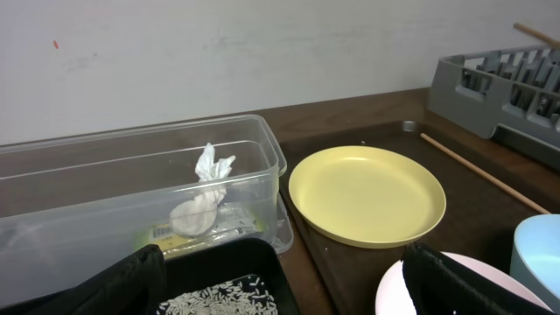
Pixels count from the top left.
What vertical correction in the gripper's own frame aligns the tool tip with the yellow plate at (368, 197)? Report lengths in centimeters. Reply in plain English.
The TCP, moving up or down in the gripper's frame to center on the yellow plate at (368, 197), needs to go 13.0 centimeters down.
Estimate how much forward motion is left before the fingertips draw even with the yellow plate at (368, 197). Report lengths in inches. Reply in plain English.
Only counting the approach direction, the yellow plate at (368, 197) is forward of the fingertip plane by 9.0 inches.
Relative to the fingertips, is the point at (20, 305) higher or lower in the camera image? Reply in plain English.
The point at (20, 305) is lower in the camera image.
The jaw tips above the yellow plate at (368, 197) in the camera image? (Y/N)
N.
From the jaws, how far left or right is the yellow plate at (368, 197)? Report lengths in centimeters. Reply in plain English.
Laterally, the yellow plate at (368, 197) lies away from the gripper tips by 10.9 centimeters to the right.
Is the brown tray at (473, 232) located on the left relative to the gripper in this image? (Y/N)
N
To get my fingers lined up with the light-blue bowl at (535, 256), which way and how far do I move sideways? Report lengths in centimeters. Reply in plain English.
For the fingers to line up with the light-blue bowl at (535, 256), the hand should shift 23.5 centimeters to the right.
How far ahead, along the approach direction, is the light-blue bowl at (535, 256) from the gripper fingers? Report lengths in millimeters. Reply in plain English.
For the fingertips to be even with the light-blue bowl at (535, 256), the arm must advance 124 millimeters.
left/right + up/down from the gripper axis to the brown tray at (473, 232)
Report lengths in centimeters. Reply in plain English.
The alignment correction needed for the brown tray at (473, 232) in the end effector's frame is 20.9 centimeters to the right and 13.5 centimeters down.
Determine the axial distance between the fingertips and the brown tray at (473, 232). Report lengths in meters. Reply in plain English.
The approach-axis offset between the TCP and the brown tray at (473, 232) is 0.170 meters.
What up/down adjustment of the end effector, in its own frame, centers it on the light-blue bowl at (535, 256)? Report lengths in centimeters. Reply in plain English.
For the arm to point straight at the light-blue bowl at (535, 256), its up/down shift in the gripper frame is 12.5 centimeters down.
